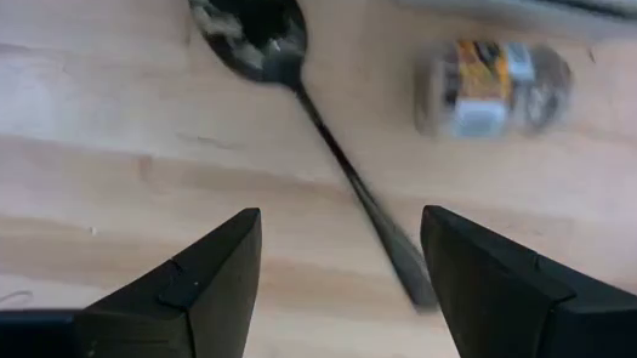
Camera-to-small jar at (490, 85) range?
15.0cm
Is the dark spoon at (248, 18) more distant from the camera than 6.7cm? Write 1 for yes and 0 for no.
1
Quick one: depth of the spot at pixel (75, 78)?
19.5cm
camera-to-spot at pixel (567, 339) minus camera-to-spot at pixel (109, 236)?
-15.4cm
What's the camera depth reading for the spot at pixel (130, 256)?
21.2cm
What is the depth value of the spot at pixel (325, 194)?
20.1cm
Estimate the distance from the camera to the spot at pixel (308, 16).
18.4cm
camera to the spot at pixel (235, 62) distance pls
17.8cm
